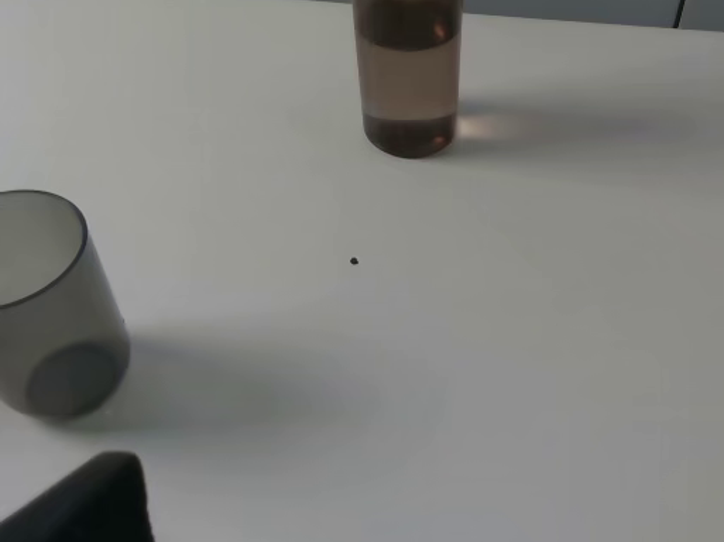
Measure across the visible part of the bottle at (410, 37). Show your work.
True size ≈ 6.1 cm
Endpoints: (356, 37), (459, 37)
Size in the image = 459 - 356 = 103 px
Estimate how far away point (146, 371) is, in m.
0.41
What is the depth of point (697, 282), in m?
0.48
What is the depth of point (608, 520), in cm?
36.9
